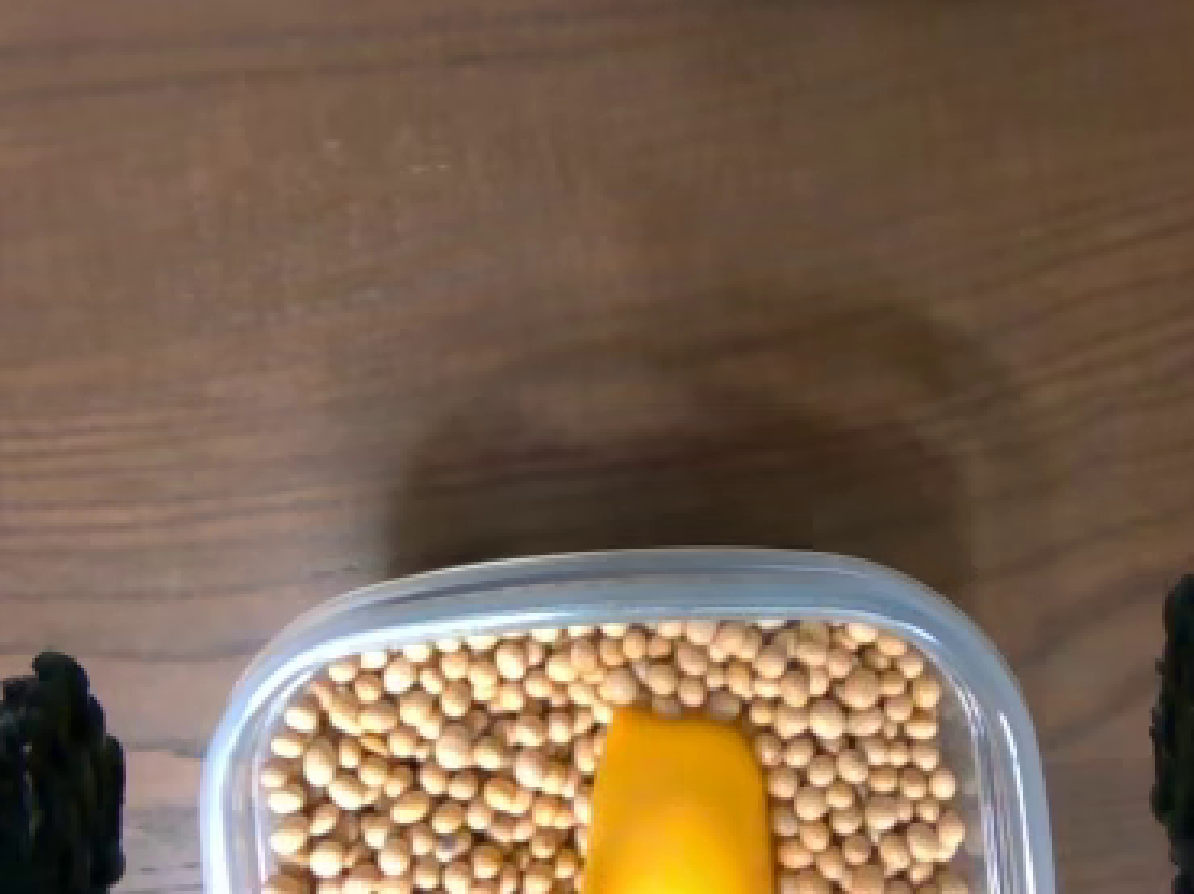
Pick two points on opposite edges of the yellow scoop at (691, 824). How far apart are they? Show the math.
True size ≈ 3.4 cm
Edges: (592, 824), (766, 824)
Size in the image = 766 − 592 = 174 px
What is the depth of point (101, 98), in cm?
27.2
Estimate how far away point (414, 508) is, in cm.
27.1
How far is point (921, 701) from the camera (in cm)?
20.9
